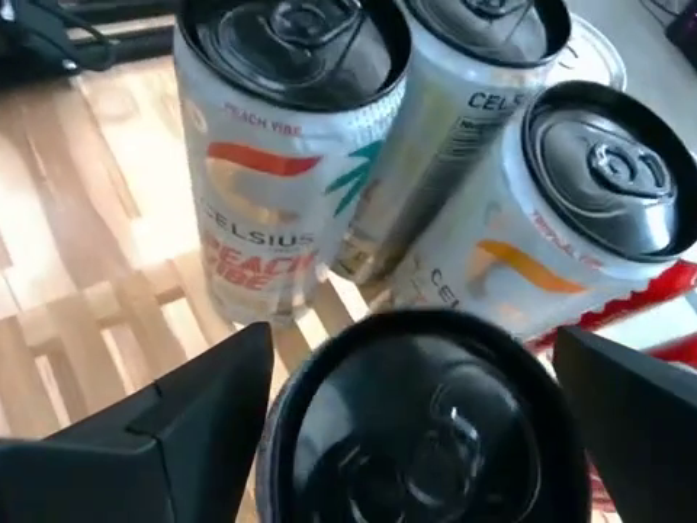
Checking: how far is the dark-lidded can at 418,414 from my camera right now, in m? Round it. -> About 0.08 meters from the camera.
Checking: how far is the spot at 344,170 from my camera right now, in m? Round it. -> About 0.12 meters from the camera.
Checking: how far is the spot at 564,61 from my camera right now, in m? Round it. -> About 0.18 meters from the camera.
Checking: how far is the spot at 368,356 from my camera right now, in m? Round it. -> About 0.09 meters from the camera.
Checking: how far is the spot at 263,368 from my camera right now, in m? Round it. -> About 0.10 meters from the camera.
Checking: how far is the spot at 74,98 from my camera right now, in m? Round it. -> About 0.46 meters from the camera.
